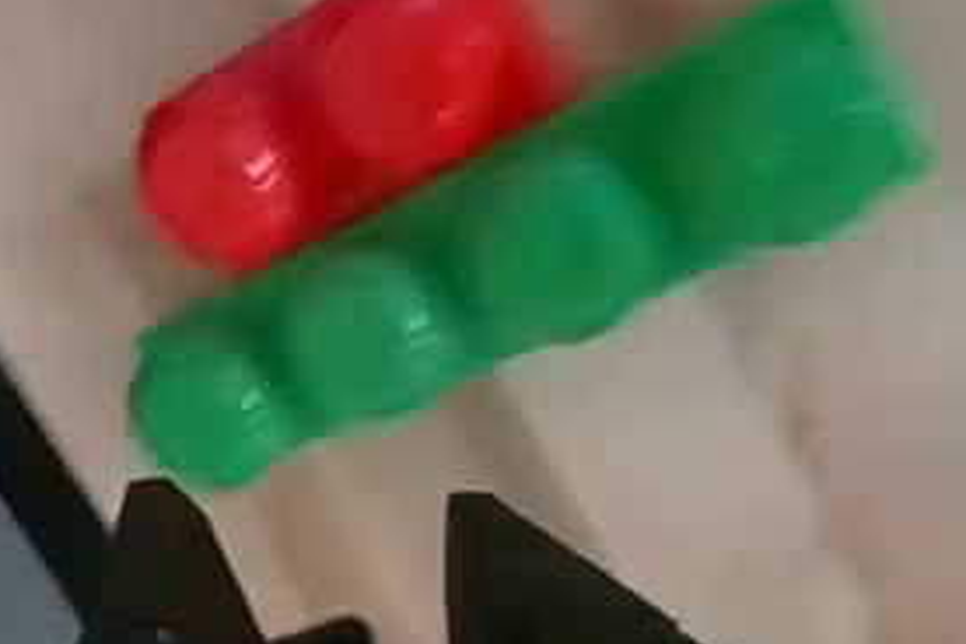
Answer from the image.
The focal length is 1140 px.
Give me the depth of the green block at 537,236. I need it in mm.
Around 154 millimetres

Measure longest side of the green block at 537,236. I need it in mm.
Around 123 millimetres

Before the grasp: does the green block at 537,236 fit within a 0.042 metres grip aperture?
Yep

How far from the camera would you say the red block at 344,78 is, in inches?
Around 6.0 inches

